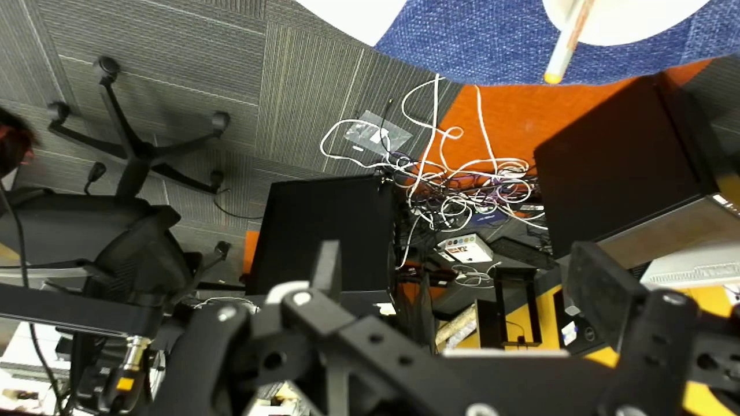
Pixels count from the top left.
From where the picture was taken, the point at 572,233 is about 128 cm away.
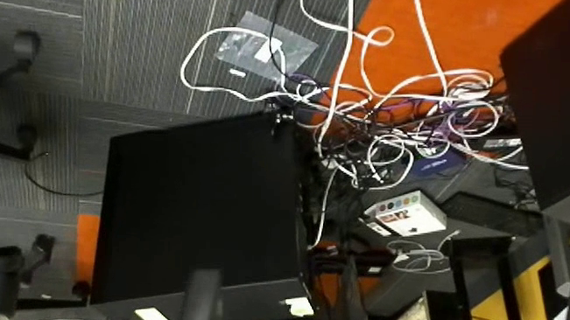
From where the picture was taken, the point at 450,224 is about 231 cm away.
